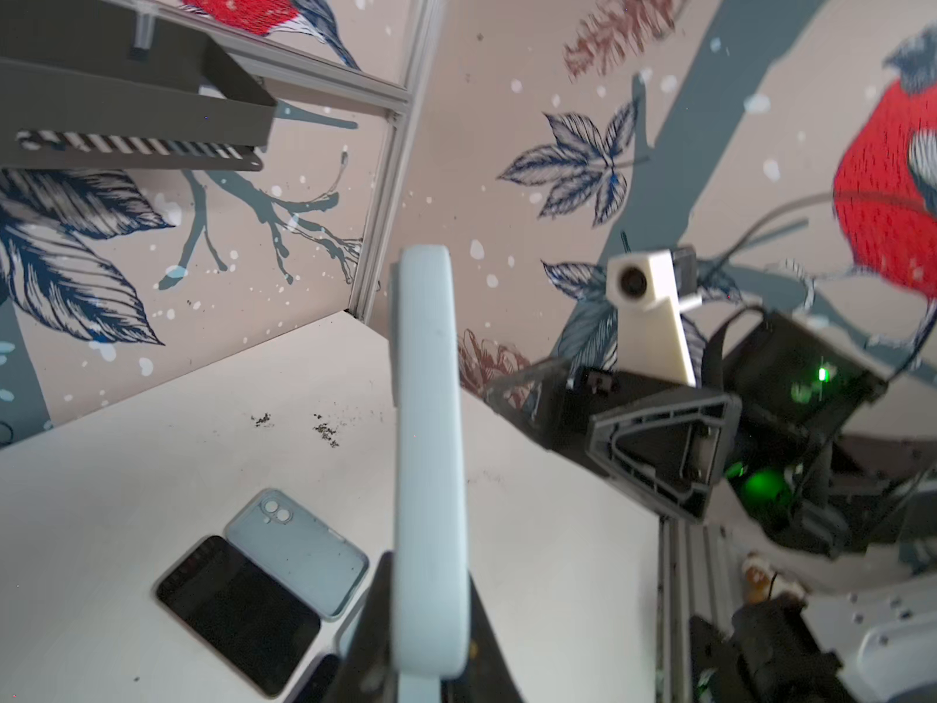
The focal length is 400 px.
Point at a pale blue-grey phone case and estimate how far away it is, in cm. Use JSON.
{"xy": [298, 550], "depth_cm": 43.6}
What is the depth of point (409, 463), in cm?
6.4
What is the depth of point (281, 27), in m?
0.503
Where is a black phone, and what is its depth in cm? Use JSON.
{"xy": [224, 596], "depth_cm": 37.5}
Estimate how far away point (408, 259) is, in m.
0.076
